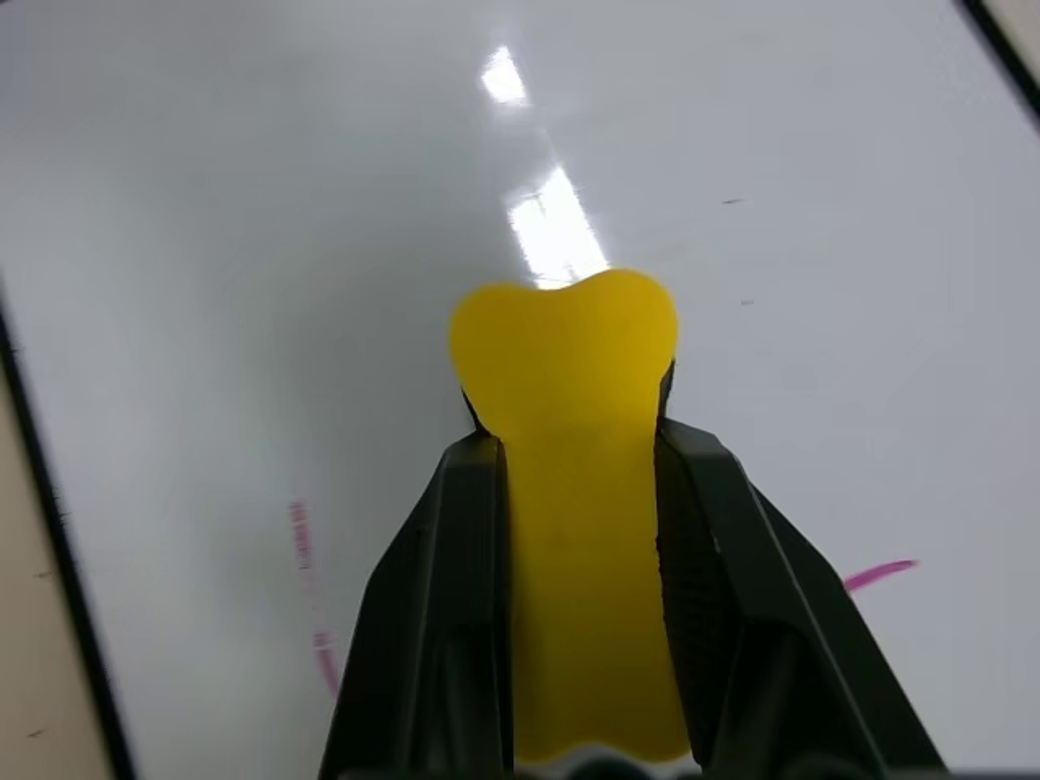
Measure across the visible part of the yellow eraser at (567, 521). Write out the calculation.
True size: about 6.3 cm
Edges: (561, 288), (574, 749)
Apparent size = sqrt((574 - 561)^2 + (749 - 288)^2) = 461 px
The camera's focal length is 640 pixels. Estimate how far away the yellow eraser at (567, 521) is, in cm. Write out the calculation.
Depth = focal length * true size / apparent size = 640 * 6.3 / 461 = 8.7 cm
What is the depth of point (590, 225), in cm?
12.4
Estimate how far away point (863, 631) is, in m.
0.061
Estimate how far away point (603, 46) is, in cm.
12.9
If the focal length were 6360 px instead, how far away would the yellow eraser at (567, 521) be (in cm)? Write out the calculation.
Depth = focal length * true size / apparent size = 6360 * 6.3 / 461 = 86.9 cm
